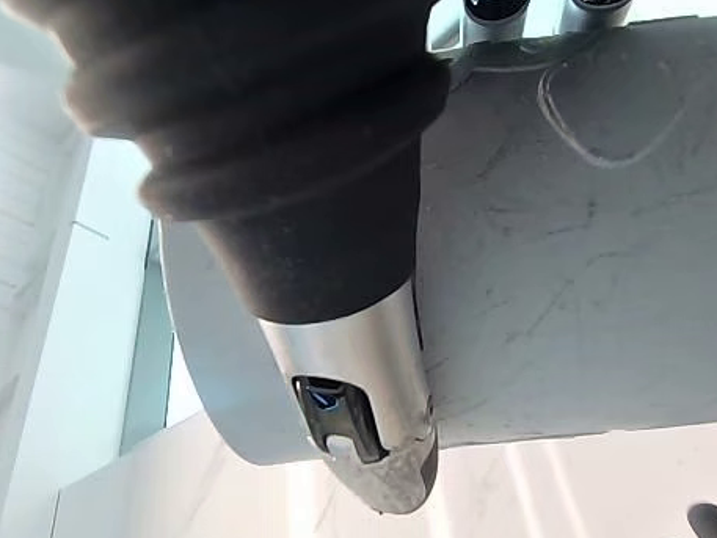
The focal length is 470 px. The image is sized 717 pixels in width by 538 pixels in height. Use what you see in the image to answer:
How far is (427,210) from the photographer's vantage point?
86 millimetres

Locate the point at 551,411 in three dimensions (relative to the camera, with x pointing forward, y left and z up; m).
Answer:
(0.089, -0.037, -0.027)

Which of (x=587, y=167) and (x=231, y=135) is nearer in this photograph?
(x=231, y=135)

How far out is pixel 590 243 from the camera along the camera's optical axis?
84 mm

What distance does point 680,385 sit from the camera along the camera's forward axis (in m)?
0.088

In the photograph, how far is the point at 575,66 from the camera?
0.088 meters

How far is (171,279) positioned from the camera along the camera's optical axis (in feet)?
0.295

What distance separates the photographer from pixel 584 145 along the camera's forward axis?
0.084 meters

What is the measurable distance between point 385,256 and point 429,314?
27mm

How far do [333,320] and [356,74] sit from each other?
0.031 meters

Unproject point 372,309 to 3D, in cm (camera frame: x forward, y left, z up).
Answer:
(6.7, -0.2, -0.6)

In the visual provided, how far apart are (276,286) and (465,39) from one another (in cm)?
9.4

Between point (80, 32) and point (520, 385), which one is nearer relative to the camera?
point (80, 32)

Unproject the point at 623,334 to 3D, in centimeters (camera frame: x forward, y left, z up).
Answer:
(8.5, -4.7, -1.2)

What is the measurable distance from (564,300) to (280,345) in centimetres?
5.0

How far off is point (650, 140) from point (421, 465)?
0.068 metres

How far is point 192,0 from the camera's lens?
48 mm

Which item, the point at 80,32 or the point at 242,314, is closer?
the point at 80,32

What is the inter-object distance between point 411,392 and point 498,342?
0.067 ft

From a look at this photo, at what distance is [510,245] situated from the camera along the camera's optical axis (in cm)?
8.4

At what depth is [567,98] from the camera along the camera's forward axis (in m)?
0.086
